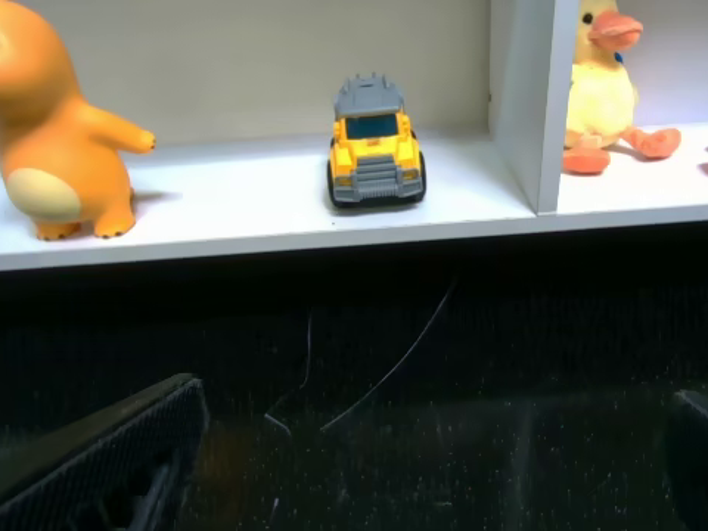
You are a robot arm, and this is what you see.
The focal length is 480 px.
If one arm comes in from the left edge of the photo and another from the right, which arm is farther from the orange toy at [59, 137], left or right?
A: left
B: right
B

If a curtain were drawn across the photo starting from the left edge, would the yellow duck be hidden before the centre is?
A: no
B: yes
A

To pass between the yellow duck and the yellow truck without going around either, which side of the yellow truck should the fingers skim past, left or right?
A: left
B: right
B

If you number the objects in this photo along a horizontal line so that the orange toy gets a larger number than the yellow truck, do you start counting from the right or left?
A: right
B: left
A

